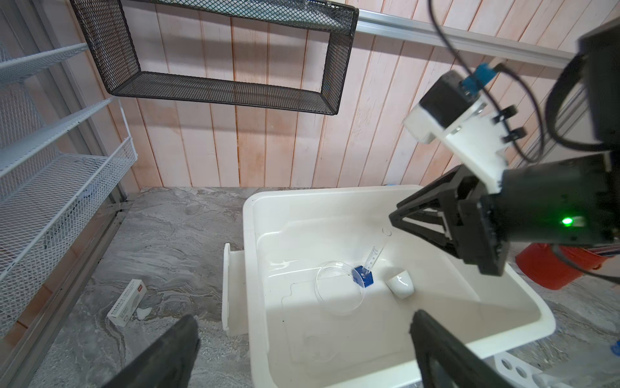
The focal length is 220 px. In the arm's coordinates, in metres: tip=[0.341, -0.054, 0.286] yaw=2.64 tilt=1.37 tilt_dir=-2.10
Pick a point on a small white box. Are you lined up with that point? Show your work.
Small white box: at (128, 302)
Spot straight below the gripper: below the picture
Gap right in the picture ≈ -0.232 m
Gap up in the picture ≈ 0.127 m
Picture right, in the arm's axes = (cos(yaw), sin(yaw)) = (cos(2.64), sin(2.64)) = (-0.877, 0.481)
Picture up, in the arm's axes = (-sin(yaw), cos(yaw)) = (-0.481, -0.877)
Move = gap right × picture right + gap up × picture up = -0.232 × (-0.877, 0.481) + 0.127 × (-0.481, -0.877) = (0.142, -0.223) m
Goal = tip + move = (0.341, -0.054) + (0.142, -0.223) = (0.483, -0.277) m
Distance to move = √(0.142² + (-0.223)²) = 0.264 m
Lined up (within 0.02 m)? 0.264 ≥ 0.02, so no
